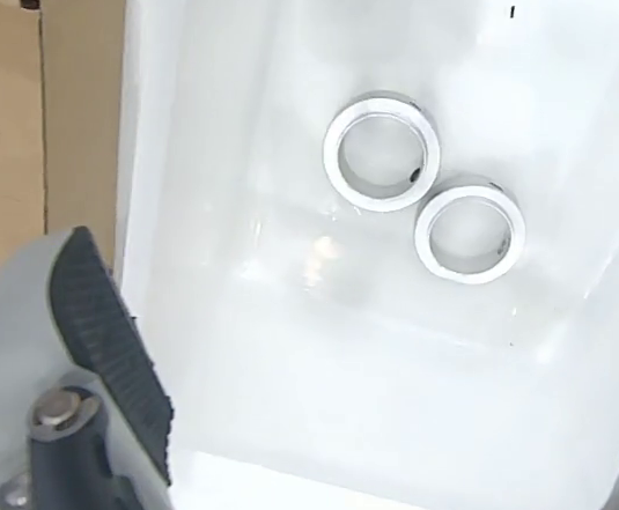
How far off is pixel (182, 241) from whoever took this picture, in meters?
The camera is 0.281 m from pixel (182, 241).

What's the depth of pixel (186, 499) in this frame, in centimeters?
37.6 cm.

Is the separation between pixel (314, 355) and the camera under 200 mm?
No

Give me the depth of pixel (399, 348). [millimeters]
The camera is 287 mm from pixel (399, 348).

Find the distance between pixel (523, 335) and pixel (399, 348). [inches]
About 2.5 in, straight-line.

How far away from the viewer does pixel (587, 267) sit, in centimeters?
About 24.9 cm from the camera.

